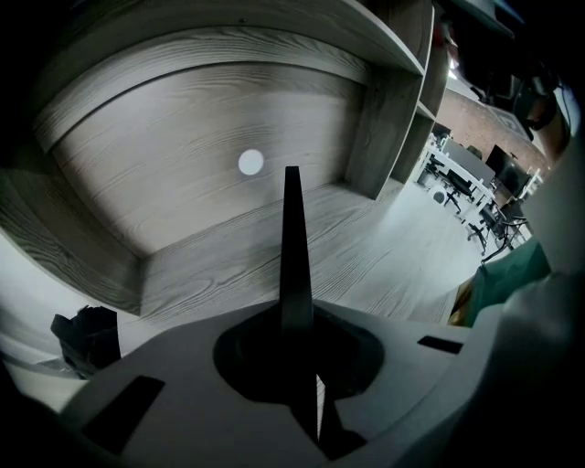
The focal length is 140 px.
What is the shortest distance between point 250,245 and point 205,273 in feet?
0.330

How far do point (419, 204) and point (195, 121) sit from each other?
629mm

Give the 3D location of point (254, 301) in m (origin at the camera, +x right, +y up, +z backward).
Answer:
(-0.060, -0.105, -0.198)

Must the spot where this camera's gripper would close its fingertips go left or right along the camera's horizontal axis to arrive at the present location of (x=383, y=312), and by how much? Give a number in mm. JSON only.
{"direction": "right", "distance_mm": 139}

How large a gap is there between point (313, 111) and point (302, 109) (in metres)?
0.029

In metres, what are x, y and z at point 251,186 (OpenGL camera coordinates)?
(-0.093, 0.107, -0.295)

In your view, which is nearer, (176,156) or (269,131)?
(176,156)

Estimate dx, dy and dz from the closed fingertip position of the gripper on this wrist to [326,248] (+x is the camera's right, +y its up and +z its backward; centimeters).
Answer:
(5.6, 2.5, -15.0)

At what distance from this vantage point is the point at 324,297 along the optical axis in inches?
8.01

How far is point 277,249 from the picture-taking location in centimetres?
26.0

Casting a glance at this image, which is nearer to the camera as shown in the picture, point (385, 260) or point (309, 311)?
point (309, 311)

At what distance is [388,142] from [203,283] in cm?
49.3

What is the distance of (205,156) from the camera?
0.201 m

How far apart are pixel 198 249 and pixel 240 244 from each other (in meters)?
0.092

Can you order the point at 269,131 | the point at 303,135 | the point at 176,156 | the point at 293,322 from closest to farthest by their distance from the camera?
the point at 293,322
the point at 176,156
the point at 269,131
the point at 303,135

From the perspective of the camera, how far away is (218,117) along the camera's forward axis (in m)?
0.168

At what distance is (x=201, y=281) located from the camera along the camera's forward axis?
212 mm

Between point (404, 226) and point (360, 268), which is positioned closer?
point (360, 268)

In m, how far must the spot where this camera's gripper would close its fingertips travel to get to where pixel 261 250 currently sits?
0.163

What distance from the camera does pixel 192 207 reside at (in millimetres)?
246

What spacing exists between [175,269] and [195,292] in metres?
0.073

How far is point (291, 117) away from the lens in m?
0.230

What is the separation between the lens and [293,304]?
0.268ft

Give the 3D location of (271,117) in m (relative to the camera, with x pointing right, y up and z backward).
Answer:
(-0.040, 0.218, -0.213)

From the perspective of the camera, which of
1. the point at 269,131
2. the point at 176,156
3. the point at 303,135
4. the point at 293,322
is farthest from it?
the point at 303,135

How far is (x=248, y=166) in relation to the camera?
261 mm

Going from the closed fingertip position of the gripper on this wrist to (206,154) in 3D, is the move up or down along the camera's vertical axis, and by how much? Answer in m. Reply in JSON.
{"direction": "up", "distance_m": 0.191}
